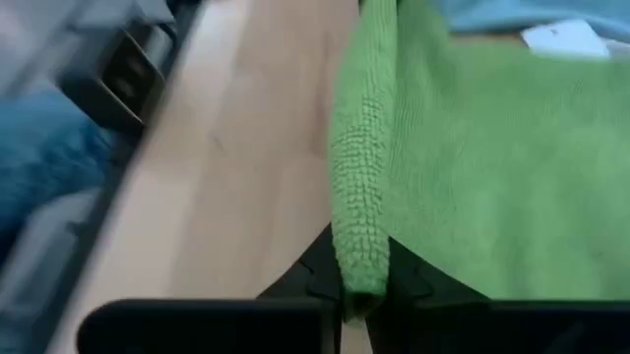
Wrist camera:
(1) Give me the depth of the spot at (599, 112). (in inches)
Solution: 7in
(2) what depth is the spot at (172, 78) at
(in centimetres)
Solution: 23cm
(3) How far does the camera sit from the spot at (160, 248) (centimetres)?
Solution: 16cm
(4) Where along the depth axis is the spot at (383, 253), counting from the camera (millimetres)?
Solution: 77mm
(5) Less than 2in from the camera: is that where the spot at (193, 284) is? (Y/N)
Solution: N
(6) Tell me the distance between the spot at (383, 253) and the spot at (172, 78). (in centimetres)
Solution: 22cm
